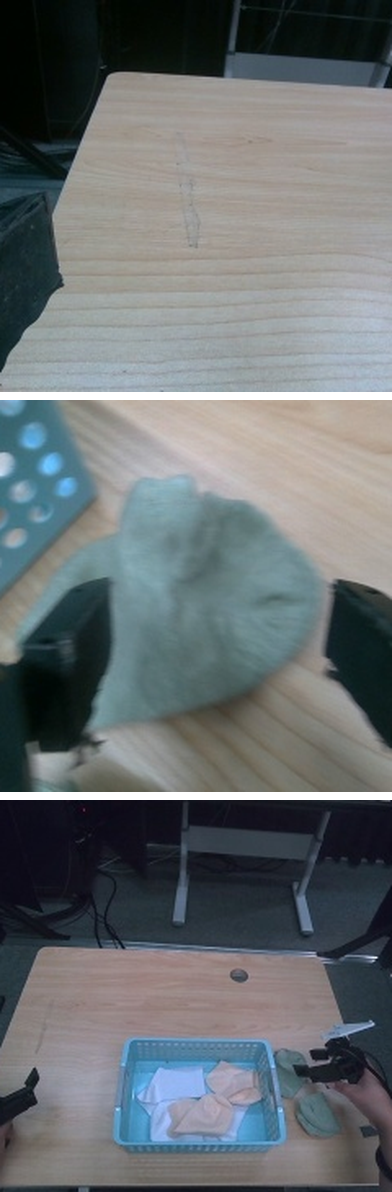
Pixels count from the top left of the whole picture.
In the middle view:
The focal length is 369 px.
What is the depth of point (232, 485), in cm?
17.4
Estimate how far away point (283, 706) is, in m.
0.137
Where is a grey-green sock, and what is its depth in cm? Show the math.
Location: (206, 596)
Endpoints: (96, 541), (246, 691)
Apparent span = sqrt((246 - 96)^2 + (691 - 541)^2) = 212 px
Actual span: about 9.3 cm
Distance = focal length * actual span / apparent span = 369 * 9.3 / 212 = 16.2 cm
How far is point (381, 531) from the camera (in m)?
0.158
